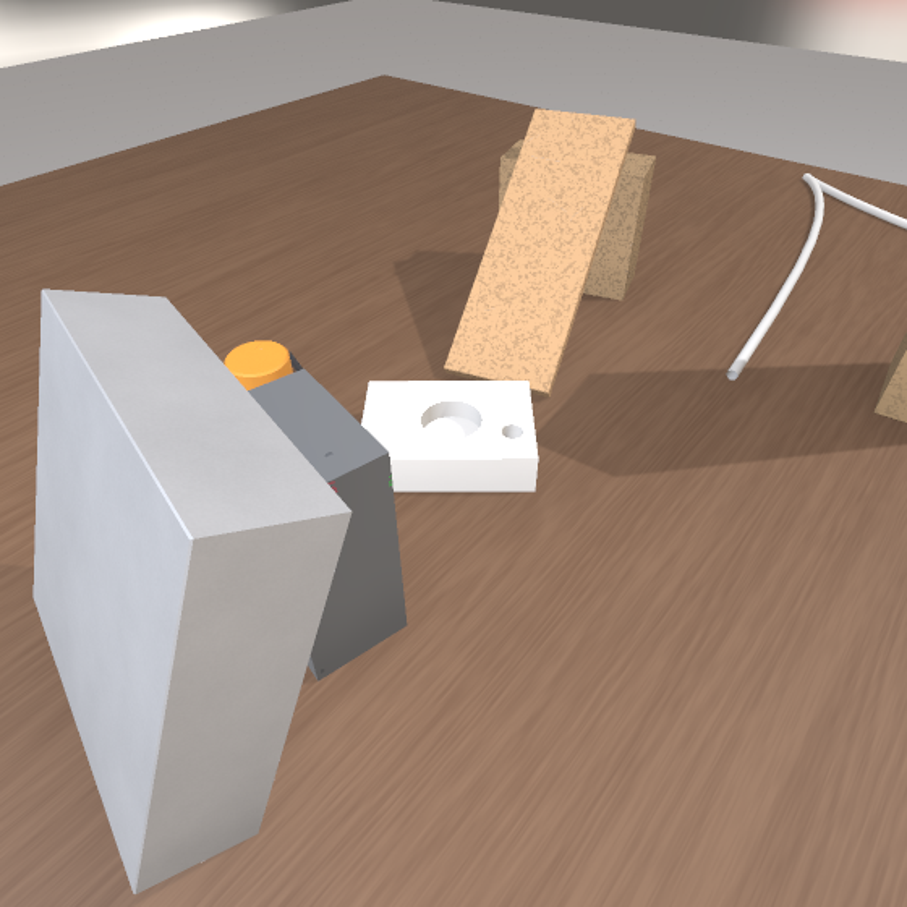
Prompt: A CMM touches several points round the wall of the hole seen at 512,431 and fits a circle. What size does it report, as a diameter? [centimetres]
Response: 1 cm

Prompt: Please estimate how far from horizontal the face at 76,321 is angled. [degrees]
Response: 23 deg

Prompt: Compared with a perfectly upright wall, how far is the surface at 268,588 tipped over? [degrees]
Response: 0 deg

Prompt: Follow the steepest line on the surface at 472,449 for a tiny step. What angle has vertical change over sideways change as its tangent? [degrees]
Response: 1 deg

